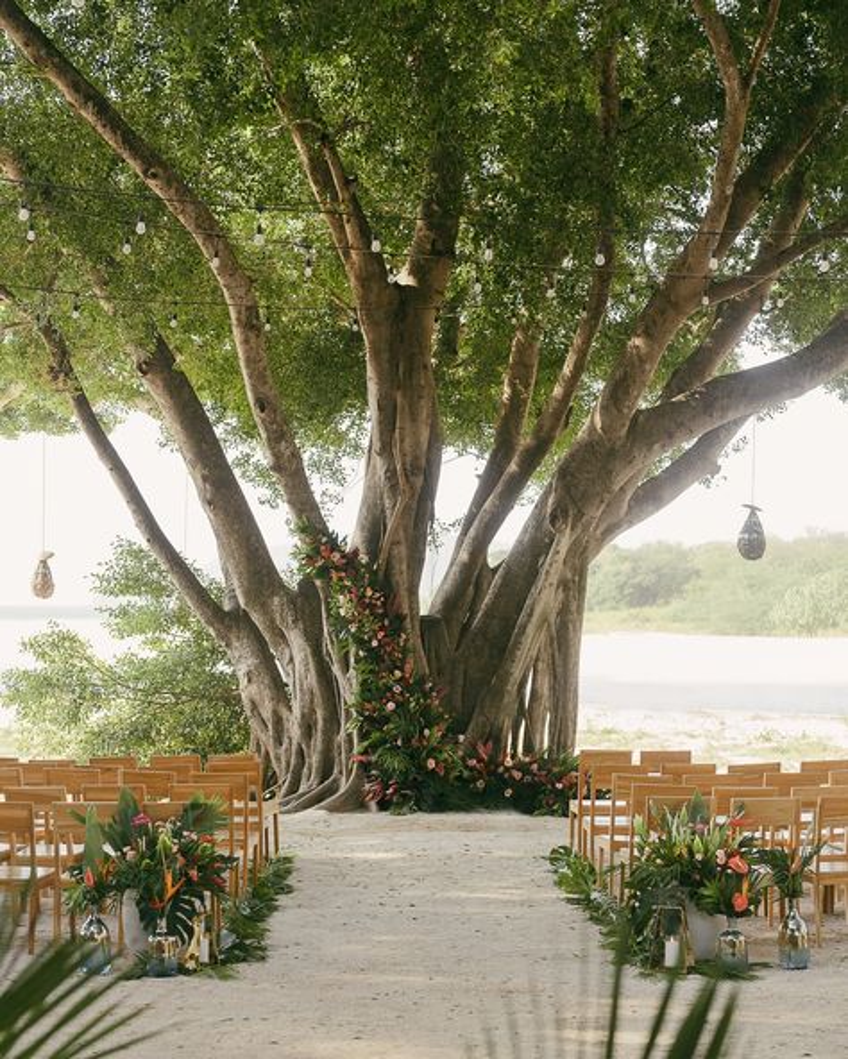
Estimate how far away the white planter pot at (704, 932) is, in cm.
850.8
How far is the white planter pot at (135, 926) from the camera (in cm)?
831.2
